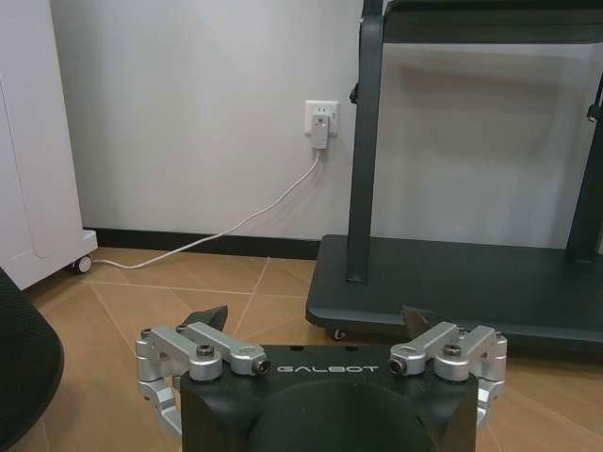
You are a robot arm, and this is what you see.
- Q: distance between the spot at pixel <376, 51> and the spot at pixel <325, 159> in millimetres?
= 348
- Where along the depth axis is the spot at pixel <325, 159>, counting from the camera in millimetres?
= 982
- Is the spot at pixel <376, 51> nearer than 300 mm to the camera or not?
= no
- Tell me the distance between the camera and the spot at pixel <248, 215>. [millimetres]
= 1053
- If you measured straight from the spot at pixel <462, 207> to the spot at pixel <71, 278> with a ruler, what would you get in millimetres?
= 1023
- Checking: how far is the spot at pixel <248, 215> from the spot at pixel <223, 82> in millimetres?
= 360
